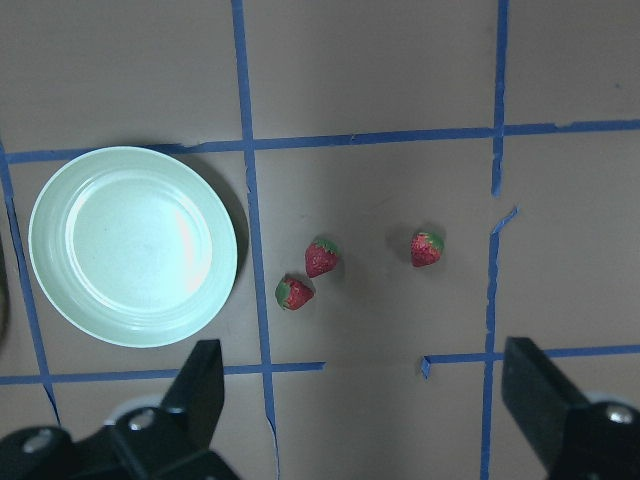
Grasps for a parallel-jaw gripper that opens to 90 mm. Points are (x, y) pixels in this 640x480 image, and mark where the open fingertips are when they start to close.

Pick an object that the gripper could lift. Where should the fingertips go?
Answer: [[266, 284], [323, 294]]

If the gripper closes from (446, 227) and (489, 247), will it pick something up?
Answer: No

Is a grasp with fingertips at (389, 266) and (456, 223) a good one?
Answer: Yes

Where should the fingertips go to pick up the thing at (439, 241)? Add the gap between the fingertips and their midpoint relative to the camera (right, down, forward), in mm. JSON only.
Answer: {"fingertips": [[401, 266], [448, 229]], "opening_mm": 58, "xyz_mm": [96, 11, 462]}

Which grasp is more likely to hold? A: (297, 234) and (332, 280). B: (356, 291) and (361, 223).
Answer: A

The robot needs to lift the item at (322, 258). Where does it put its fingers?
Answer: [[296, 255], [347, 255]]

